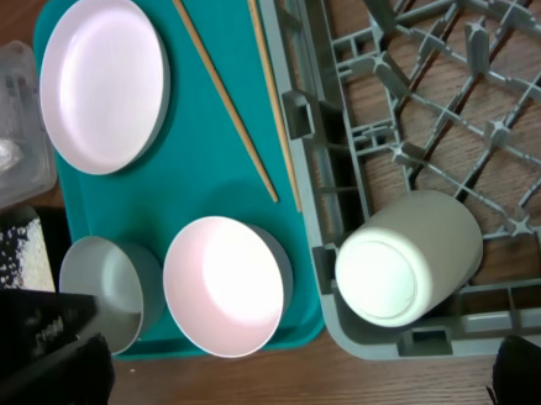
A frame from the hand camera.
<question>Gripper shoves the white cup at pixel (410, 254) sideways, camera view: which way does it go, left or right?</question>
<answer>right</answer>
<question>Suppose the white cup gets flicked horizontally so it leaves the picture as soon as possible. Does it go left or right?</question>
<answer>right</answer>
